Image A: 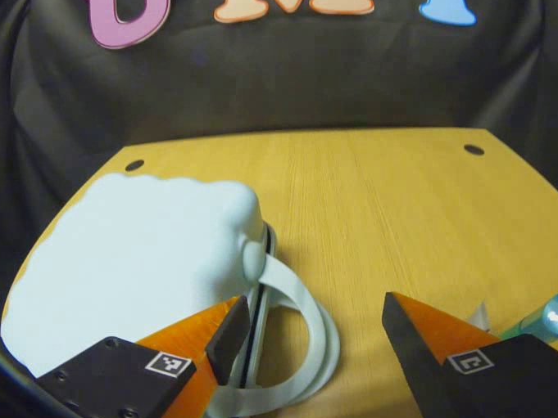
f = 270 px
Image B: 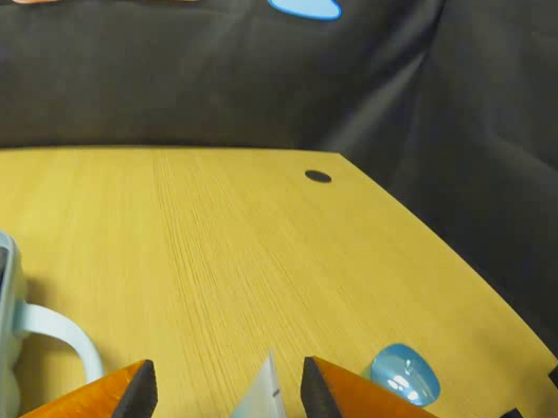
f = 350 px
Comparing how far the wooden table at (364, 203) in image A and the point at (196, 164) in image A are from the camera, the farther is the point at (196, 164) in image A.
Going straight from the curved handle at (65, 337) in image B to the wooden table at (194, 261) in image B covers 18.3 cm.
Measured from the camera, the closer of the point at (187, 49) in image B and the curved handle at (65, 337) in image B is the curved handle at (65, 337) in image B.
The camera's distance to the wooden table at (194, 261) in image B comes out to 36.1 cm.
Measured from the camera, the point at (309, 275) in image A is 30.6 cm away.
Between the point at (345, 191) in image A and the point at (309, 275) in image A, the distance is 18.8 cm.
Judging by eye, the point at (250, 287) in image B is 34.5 cm from the camera.
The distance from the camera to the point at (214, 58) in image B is 56.1 cm.
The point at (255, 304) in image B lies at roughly 32.6 cm from the camera.
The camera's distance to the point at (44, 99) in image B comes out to 46.9 cm.
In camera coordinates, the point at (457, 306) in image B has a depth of 39.2 cm.
